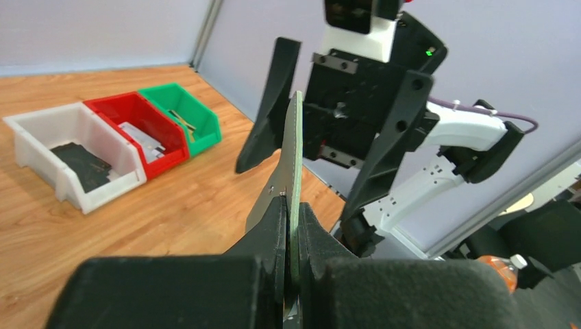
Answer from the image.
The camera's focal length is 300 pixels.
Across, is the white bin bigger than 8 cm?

yes

